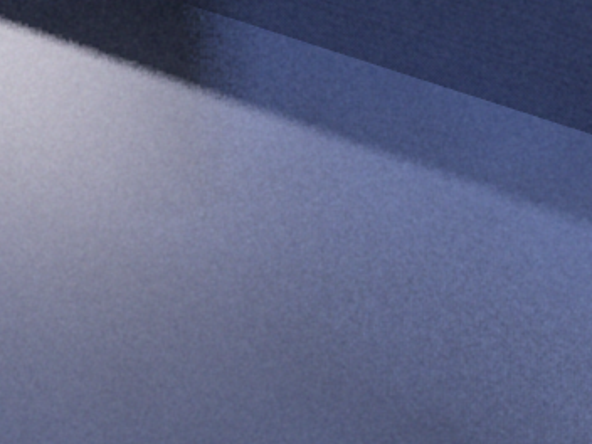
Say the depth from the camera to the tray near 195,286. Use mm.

about 167 millimeters

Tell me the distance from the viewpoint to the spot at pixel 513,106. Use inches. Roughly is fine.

about 7 inches

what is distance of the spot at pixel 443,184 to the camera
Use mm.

about 168 millimeters

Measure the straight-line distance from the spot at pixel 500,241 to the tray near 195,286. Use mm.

about 50 millimeters

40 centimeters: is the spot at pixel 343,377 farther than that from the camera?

no

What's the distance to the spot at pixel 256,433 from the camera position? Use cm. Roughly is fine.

about 16 centimeters

